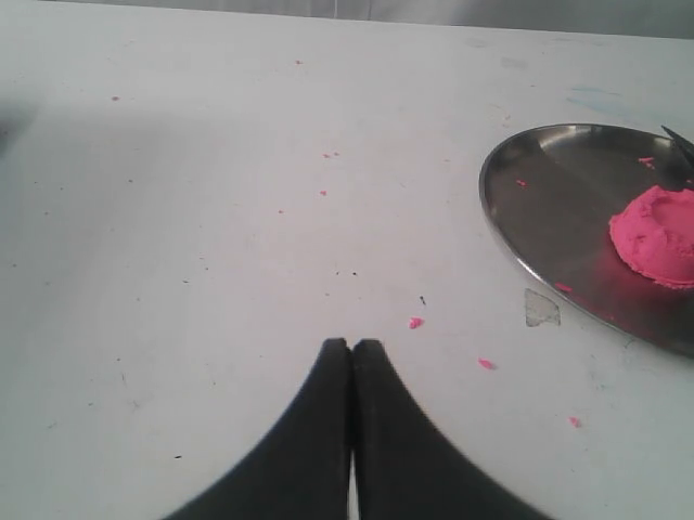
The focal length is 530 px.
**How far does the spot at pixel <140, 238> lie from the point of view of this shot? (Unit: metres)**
Around 0.334 m.

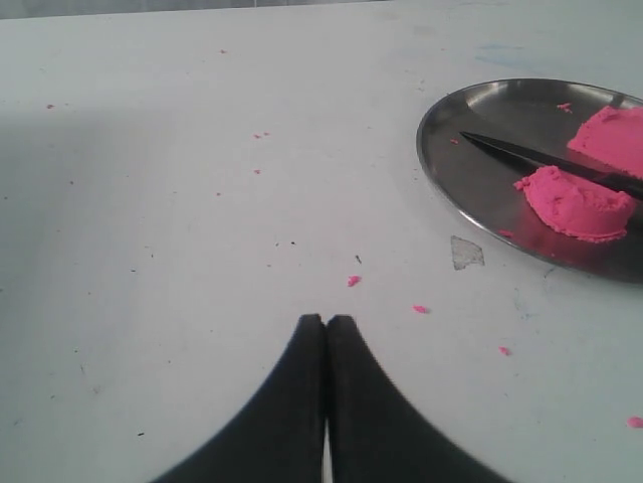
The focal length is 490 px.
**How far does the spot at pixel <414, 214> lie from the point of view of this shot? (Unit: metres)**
Around 0.353 m.

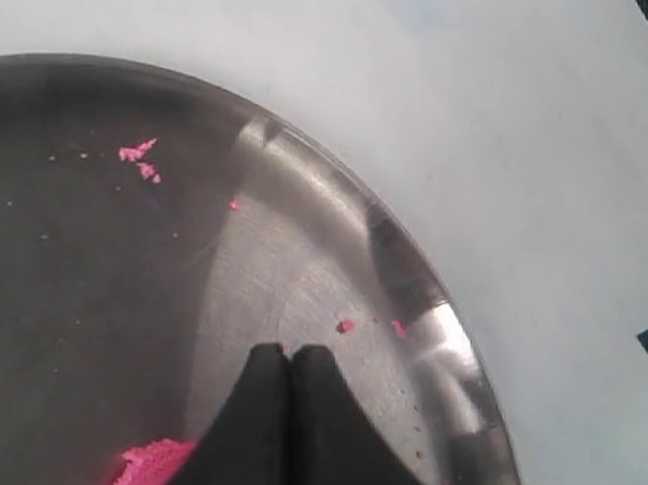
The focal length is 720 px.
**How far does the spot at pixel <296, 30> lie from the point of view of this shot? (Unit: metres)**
Around 0.305 m.

